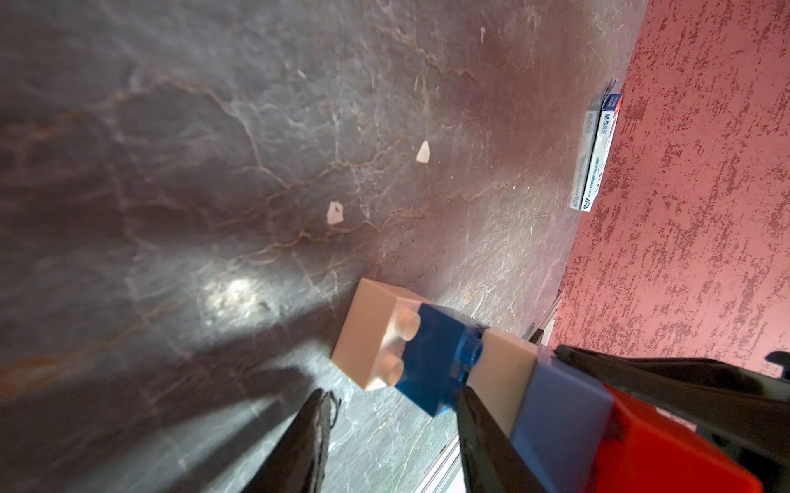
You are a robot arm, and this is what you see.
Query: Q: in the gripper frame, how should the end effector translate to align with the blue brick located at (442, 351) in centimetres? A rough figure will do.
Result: right 2 cm, up 1 cm
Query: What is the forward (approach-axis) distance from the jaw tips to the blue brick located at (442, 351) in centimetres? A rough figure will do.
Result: 1 cm
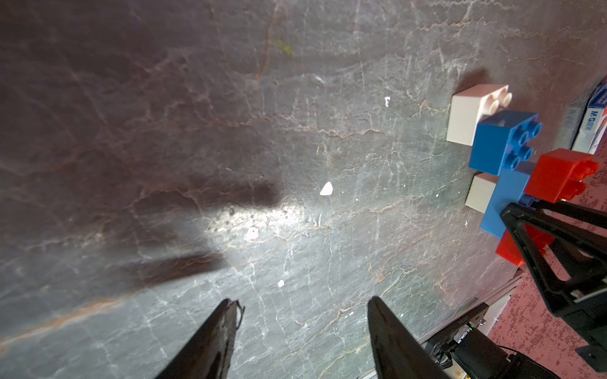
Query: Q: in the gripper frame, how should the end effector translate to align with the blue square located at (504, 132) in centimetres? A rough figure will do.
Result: right 13 cm, up 6 cm
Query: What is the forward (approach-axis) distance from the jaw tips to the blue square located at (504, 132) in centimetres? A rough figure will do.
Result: 7 cm
